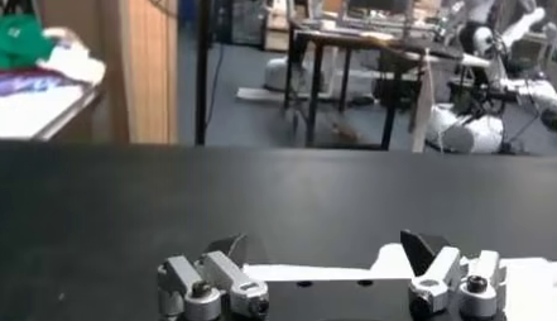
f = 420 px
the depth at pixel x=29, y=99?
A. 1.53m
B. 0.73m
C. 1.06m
B.
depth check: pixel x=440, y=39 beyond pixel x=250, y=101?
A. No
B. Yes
A.
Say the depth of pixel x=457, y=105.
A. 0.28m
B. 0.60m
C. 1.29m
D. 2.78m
D.
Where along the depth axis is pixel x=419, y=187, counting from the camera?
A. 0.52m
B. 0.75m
A.
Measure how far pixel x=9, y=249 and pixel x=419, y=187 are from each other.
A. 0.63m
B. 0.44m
B.
